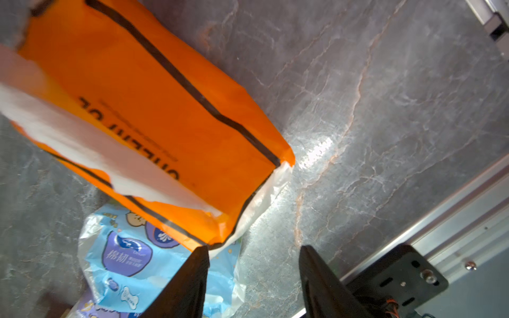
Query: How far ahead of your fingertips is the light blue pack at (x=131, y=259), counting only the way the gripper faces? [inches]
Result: Roughly 1.9 in.
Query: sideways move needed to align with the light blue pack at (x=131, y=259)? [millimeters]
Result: 116 mm left, roughly.
